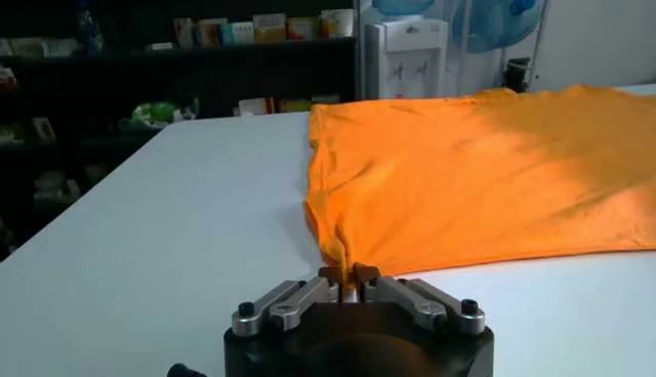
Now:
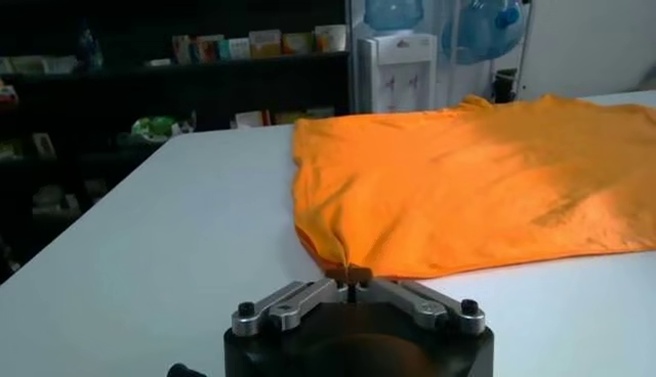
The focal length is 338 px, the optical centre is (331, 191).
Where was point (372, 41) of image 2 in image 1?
[380, 26]
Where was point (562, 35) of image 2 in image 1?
[578, 23]
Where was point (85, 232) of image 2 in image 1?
[69, 226]
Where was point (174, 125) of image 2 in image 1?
[176, 111]
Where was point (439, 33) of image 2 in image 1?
[450, 19]
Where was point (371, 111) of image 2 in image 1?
[381, 98]
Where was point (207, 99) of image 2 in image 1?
[210, 85]
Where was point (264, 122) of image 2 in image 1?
[268, 110]
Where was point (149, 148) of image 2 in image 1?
[150, 134]
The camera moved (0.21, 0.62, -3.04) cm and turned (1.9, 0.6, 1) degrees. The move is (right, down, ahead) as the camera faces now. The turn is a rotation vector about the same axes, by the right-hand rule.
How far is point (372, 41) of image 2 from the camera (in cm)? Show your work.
Match in image 1: (380, 26)
Lens distortion: small
Corrected for the turn = (380, 26) rotated by (-1.9, -0.6, -1) degrees = (373, 39)
Parallax in y = 39 − 41 = -2 px, too small to triangulate
Depth by eye ≈ 142.4 cm
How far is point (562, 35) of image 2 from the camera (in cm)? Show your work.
Match in image 1: (578, 23)
Lens distortion: small
Corrected for the turn = (578, 23) rotated by (-1.9, -0.6, -1) degrees = (566, 34)
Parallax in x = 566 − 562 = 4 px, too small to triangulate
Depth by eye ≈ 185.1 cm
